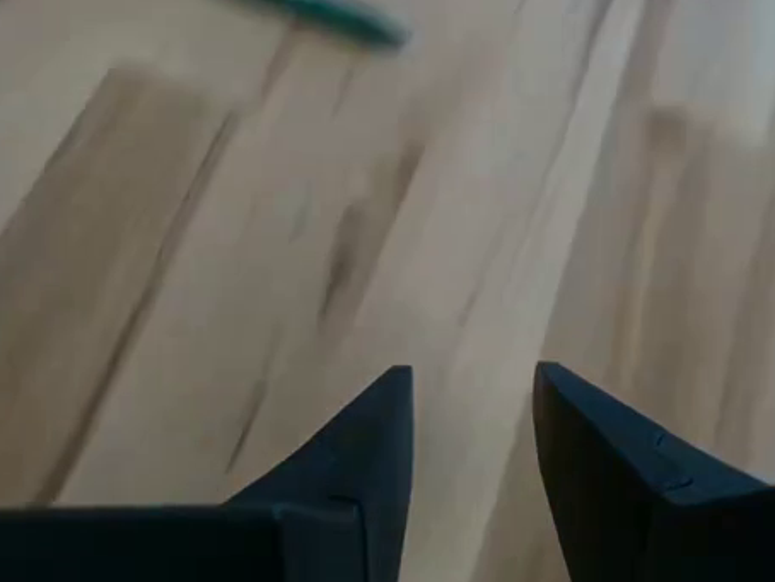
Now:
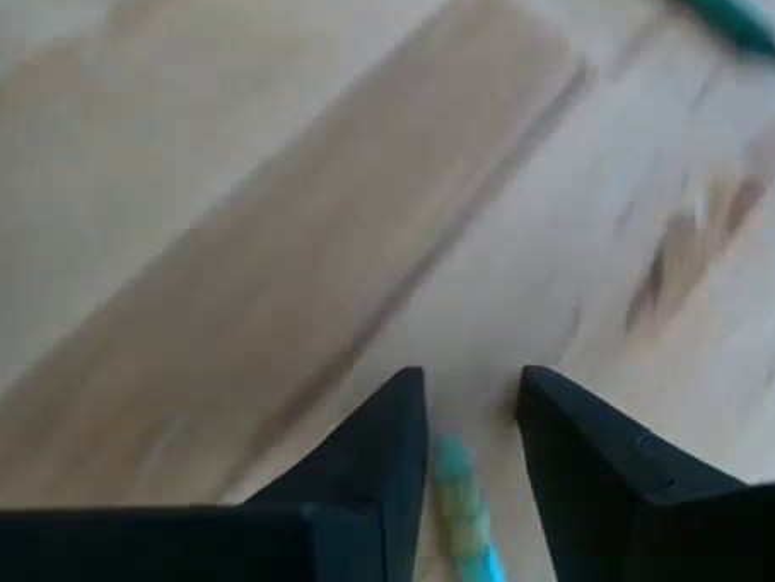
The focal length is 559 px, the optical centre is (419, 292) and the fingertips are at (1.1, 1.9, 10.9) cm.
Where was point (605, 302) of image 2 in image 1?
[299, 308]
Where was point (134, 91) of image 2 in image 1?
out of view
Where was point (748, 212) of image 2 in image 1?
[413, 174]
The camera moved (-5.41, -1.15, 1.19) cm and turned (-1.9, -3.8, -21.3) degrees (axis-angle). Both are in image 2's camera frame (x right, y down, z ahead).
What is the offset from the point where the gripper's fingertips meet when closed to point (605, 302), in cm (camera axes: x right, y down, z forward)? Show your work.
Same point in image 1: (299, 308)
Lens distortion: small
With the camera's turn undone = (299, 308) rotated by (1.9, 3.8, 21.3) degrees = (342, 252)
Parallax in x = 342 − 605 = -263 px
Pixels from centre = 342 − 419 = -77 px
Depth = (focal length × move right − pixels from centre × move ahead) / parallax = (559 × (-5.41) − (-77) × 1.19) / (-263) = (-3024.19 − (-91.63)) / (-263) = -2932.56 / (-263) = 11.2 cm
Right of the camera = (x − centre x) × depth / focal length = (605 − 419) × 11.2 / 559 = 3.7 cm
Down from the camera = (y − centre y) × depth / focal length = (302 − 292) × 11.2 / 559 = 0.2 cm
Offset = (right, down, depth) − fingertips = (3.7, 0.2, 11.2) − (1.1, 1.9, 10.9) = (2.6, -1.7, 0.3) cm
Between the fingers? maybe
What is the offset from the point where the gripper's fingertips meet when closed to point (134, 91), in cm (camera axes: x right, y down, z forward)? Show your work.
Same point in image 1: out of view, so can't triangulate
Depth by eye ≈ 11.5 cm
Right of the camera ≈ -6.0 cm
Down from the camera ≈ -4.2 cm
Offset = (right, down, depth) − fingertips = (-6.0, -4.2, 11.5) − (1.1, 1.9, 10.9) = (-7.1, -6.1, 0.6) cm
Between the fingers? no
